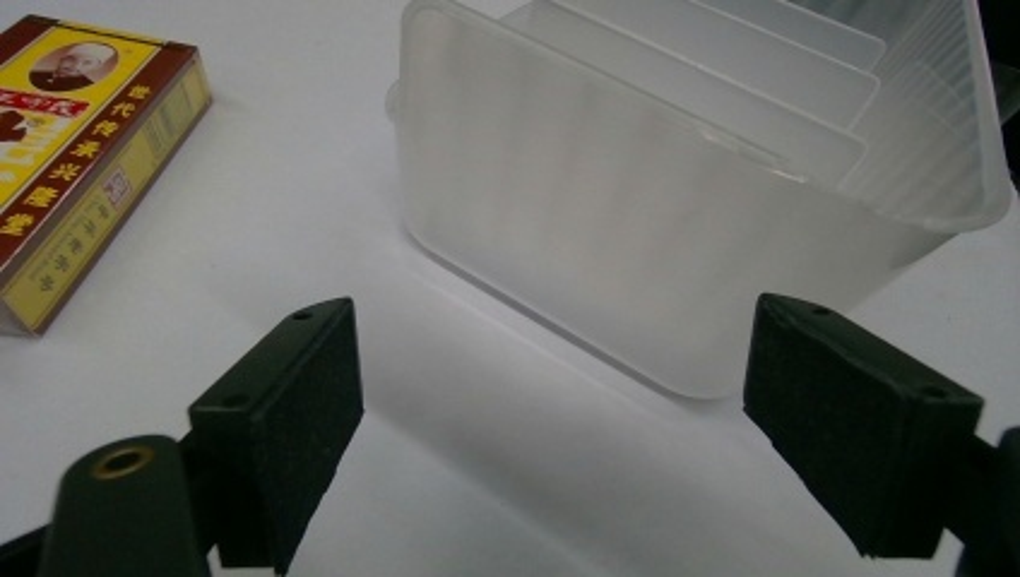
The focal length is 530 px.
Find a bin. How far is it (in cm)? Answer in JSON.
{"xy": [674, 205], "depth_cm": 11.1}
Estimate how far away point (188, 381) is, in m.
0.142
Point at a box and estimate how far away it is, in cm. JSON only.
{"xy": [85, 145], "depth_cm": 15.6}
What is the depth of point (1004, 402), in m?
0.200
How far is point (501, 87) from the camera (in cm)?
11.3
